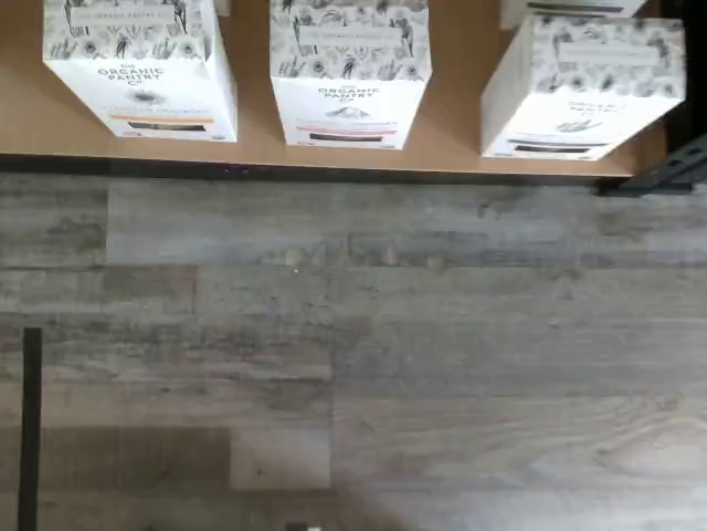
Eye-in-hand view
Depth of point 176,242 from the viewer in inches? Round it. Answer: 29 inches
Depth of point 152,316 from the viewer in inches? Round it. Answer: 28 inches
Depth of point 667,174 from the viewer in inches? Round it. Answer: 27 inches
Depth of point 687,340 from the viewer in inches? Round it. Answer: 30 inches
